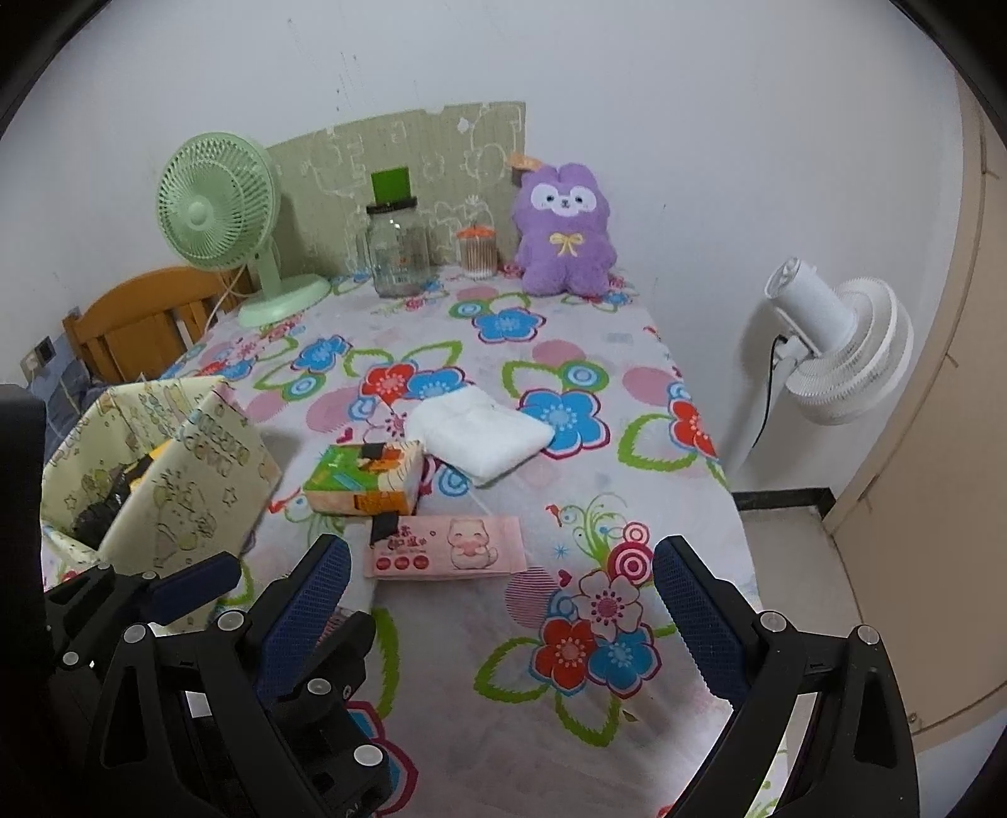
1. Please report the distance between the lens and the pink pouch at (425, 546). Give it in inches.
8.2
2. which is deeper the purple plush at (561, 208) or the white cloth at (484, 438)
purple plush
